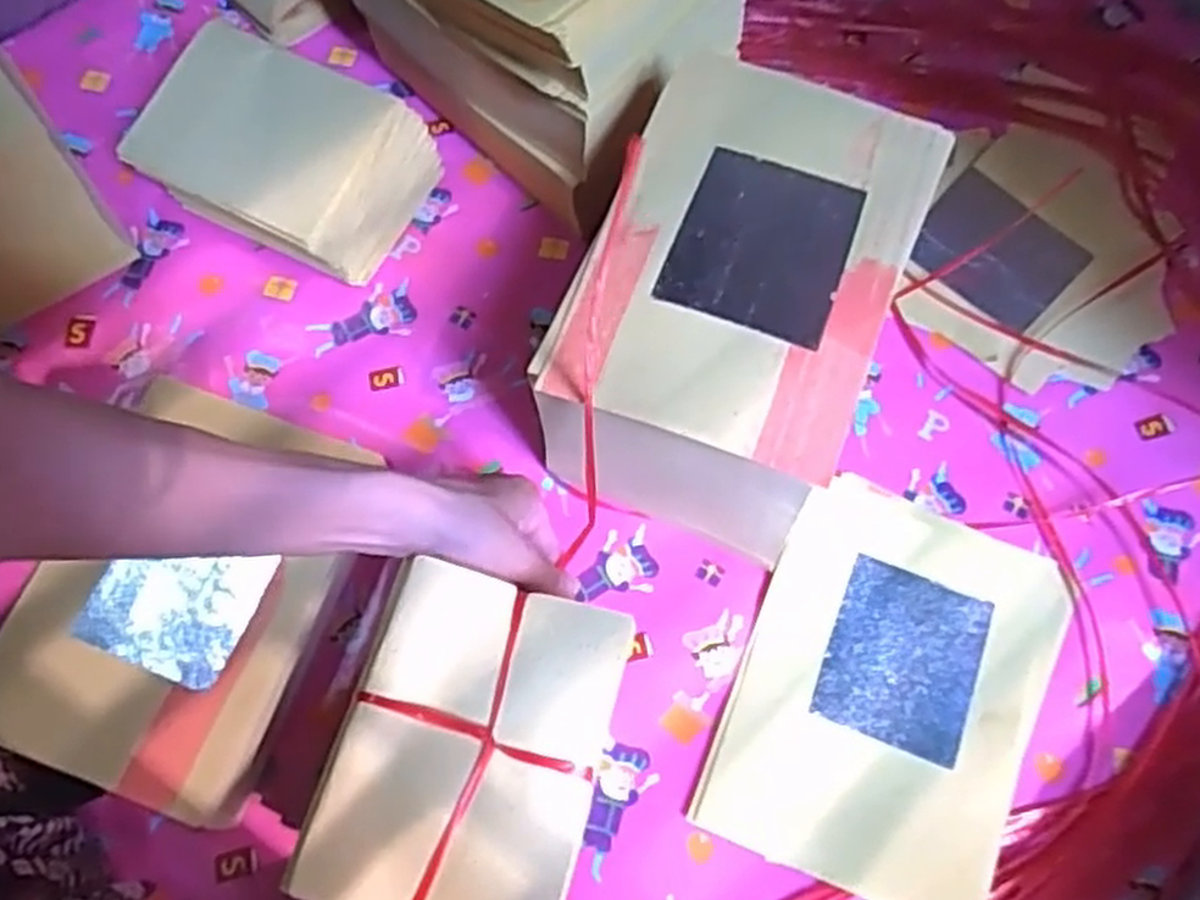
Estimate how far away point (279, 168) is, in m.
0.598
